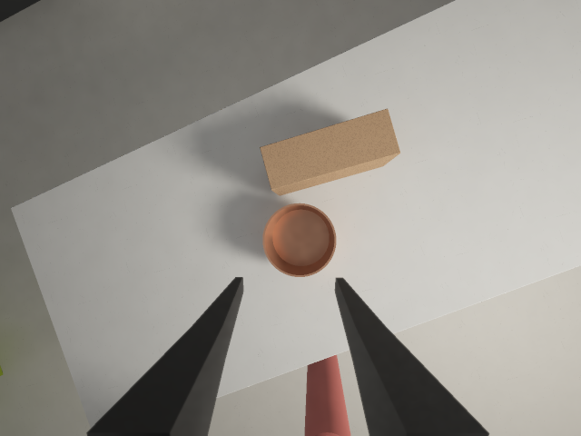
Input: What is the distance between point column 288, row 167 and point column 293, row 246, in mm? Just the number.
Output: 157
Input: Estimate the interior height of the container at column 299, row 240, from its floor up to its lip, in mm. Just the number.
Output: 55
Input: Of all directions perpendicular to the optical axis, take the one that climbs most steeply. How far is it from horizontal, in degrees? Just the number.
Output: 5
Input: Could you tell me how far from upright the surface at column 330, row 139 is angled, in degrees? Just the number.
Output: 90
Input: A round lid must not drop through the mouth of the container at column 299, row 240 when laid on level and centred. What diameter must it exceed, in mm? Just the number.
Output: 115
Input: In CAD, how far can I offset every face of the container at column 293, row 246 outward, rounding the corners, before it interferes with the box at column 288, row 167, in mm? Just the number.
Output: 25
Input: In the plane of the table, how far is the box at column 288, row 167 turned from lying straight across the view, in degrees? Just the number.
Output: 15
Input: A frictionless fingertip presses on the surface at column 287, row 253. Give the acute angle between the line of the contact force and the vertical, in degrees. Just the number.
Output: 0
